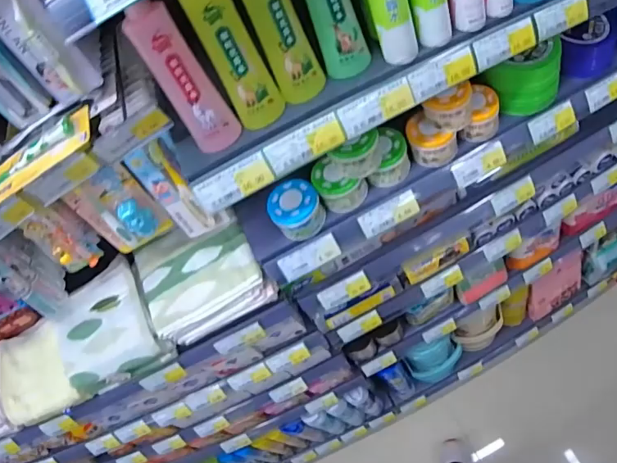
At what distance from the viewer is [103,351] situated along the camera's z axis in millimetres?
750

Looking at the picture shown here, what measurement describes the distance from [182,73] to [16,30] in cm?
18.0

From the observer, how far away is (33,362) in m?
0.807

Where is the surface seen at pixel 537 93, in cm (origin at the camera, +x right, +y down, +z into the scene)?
(32.7, -19.5, 64.8)

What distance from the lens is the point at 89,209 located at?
622 millimetres

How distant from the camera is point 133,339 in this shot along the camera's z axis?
0.743 m

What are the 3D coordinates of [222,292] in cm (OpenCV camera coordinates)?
(-12.8, 9.1, 73.4)

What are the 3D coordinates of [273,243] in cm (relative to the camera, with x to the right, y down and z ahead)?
(-4.8, 1.7, 68.7)

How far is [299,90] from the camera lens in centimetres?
51.0

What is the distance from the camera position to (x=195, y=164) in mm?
536

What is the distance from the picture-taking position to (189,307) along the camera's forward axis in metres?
0.734

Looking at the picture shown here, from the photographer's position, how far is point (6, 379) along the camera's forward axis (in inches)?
31.91

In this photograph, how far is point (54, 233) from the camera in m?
0.622
